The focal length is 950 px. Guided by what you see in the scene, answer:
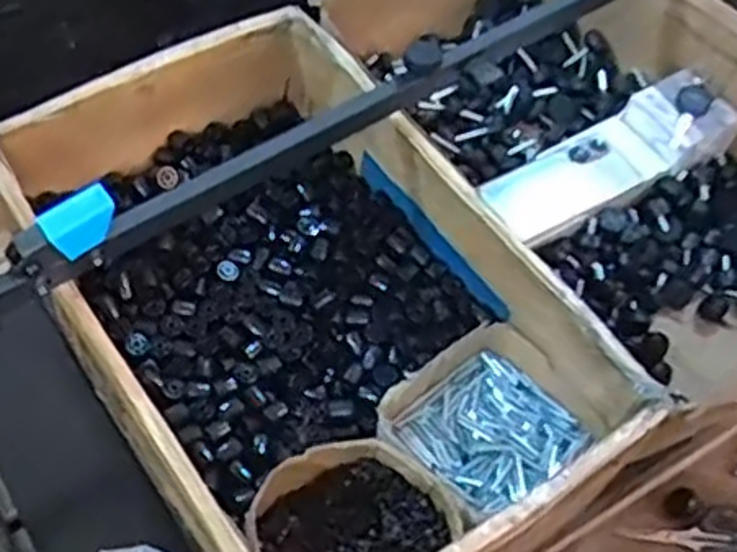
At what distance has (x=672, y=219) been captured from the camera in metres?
0.986

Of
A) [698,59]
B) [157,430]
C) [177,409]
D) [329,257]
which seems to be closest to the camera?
[157,430]

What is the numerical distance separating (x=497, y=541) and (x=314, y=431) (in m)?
0.236

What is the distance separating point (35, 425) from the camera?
96.5 centimetres

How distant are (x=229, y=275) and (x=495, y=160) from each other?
0.331 meters

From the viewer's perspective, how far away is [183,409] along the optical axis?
82.6 cm

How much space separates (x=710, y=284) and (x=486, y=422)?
288 millimetres

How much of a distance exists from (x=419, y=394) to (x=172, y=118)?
15.90 inches

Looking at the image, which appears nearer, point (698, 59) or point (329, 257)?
point (329, 257)

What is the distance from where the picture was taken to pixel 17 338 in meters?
0.952

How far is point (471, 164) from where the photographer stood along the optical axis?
1.056 metres

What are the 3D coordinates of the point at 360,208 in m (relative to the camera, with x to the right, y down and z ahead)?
(-0.009, -0.068, 0.948)

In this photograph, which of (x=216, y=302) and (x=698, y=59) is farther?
(x=698, y=59)

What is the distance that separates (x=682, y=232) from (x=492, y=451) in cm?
32.2

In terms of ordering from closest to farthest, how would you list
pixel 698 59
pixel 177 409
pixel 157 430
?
1. pixel 157 430
2. pixel 177 409
3. pixel 698 59

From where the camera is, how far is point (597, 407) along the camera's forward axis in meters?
0.801

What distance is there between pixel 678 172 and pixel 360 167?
1.056 feet

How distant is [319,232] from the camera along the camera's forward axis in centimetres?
93.1

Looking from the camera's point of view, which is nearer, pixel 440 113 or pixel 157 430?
pixel 157 430

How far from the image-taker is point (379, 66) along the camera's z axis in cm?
111.6

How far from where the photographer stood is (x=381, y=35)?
1.154 m

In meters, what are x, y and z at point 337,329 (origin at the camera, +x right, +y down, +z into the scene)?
(-0.030, 0.050, 0.898)

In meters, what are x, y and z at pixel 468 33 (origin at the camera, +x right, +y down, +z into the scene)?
(0.122, -0.300, 1.188)
